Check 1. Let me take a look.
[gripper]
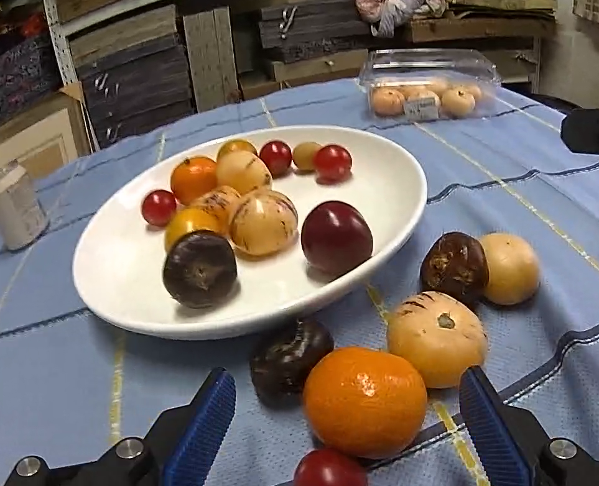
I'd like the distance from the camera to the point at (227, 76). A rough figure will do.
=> About 1268 mm
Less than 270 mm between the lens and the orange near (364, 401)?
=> Yes
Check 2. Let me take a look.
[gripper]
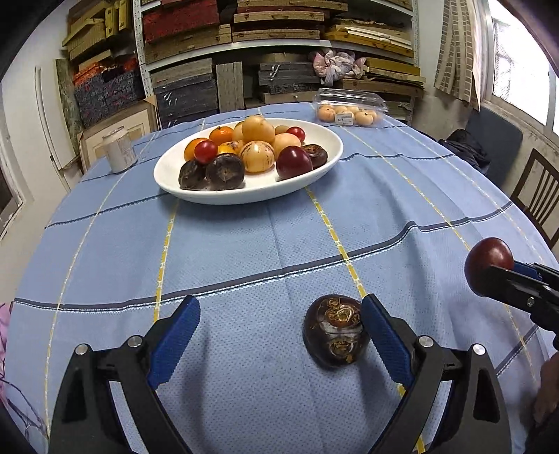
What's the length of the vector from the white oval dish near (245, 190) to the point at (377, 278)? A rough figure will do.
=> About 131 mm
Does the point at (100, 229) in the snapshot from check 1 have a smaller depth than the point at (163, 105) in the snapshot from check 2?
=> Yes
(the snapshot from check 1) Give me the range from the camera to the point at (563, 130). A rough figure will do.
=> About 124 mm
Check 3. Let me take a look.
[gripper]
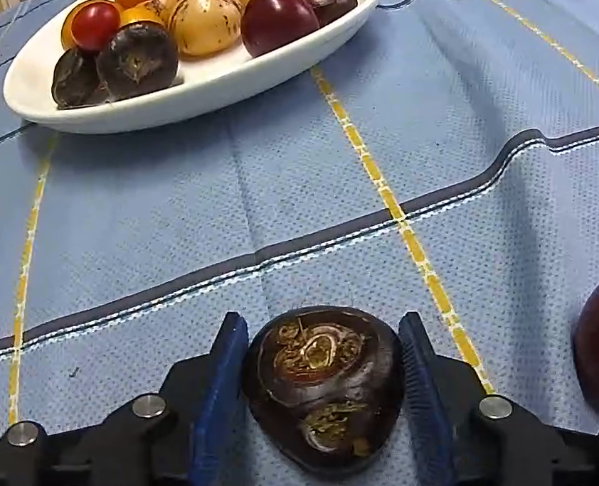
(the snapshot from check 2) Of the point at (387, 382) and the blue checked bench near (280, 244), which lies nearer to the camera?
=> The point at (387, 382)
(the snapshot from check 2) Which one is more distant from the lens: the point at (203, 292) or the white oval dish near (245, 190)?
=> The white oval dish near (245, 190)
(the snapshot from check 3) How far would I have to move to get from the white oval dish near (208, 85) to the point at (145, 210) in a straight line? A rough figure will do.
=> About 59 mm
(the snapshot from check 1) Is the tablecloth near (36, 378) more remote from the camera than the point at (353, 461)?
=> Yes
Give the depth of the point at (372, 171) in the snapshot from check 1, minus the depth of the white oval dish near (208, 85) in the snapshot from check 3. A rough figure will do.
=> 139 mm
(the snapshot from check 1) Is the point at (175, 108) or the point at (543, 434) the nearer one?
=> The point at (543, 434)
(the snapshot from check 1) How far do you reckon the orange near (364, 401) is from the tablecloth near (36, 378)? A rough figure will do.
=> About 220 mm
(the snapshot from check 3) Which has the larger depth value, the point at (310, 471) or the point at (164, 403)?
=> The point at (310, 471)
